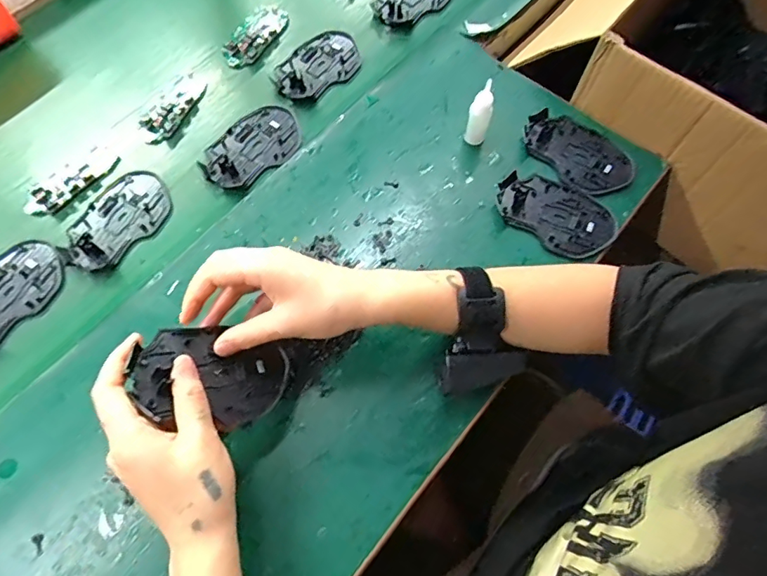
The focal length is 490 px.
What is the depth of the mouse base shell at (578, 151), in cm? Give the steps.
Edges: (523, 128), (630, 183)
Actual span ≈ 12.5 cm
Span in the image = √((630 - 523)² + (183 - 128)²) = 120 px
Depth = focal length · actual span / span in the image = 490 · 12.5 / 120 = 51.0 cm
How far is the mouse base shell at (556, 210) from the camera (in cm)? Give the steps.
Edges: (501, 180), (604, 248)
Actual span ≈ 12.1 cm
Span in the image = √((604 - 501)² + (248 - 180)²) = 123 px
Depth = focal length · actual span / span in the image = 490 · 12.1 / 123 = 48.2 cm
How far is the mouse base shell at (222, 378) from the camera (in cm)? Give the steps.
Edges: (127, 378), (288, 378)
Actual span ≈ 11.8 cm
Span in the image = 288 - 127 = 161 px
Depth = focal length · actual span / span in the image = 490 · 11.8 / 161 = 35.9 cm
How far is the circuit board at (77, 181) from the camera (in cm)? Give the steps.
Edges: (25, 213), (114, 151)
Actual span ≈ 10.9 cm
Span in the image = √((114 - 25)² + (213 - 151)²) = 108 px
Depth = focal length · actual span / span in the image = 490 · 10.9 / 108 = 49.5 cm
